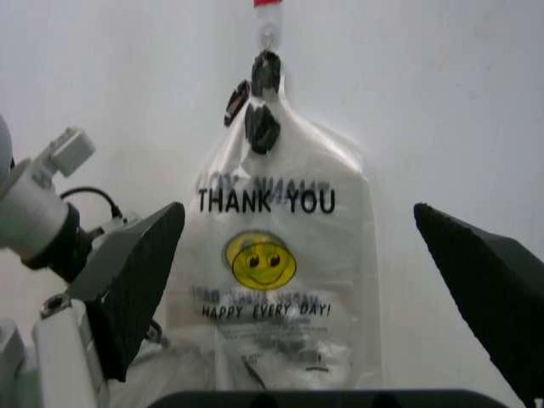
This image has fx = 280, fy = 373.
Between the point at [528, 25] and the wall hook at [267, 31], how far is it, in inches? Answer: 14.4 inches
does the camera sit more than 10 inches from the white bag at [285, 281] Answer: yes
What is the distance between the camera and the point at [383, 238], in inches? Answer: 17.0 inches
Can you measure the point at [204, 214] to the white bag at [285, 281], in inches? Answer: 6.3 inches
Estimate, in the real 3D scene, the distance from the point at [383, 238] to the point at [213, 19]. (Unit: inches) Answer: 15.8 inches
